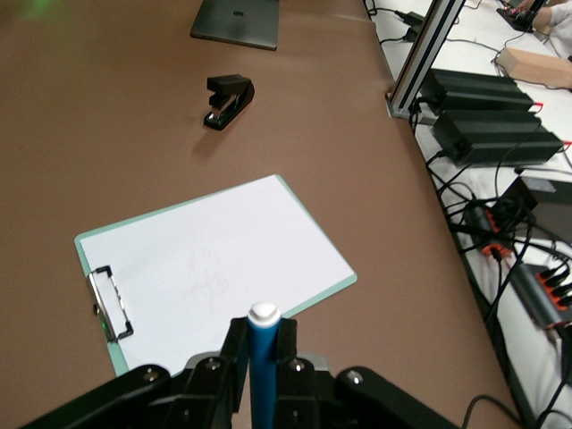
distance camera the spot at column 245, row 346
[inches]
6 in
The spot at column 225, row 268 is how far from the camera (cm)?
45 cm
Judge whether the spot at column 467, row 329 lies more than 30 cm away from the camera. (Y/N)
Y
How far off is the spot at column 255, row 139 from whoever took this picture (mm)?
627 mm
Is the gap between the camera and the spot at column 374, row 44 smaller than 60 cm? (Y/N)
N
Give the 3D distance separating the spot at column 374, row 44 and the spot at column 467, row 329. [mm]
842 mm
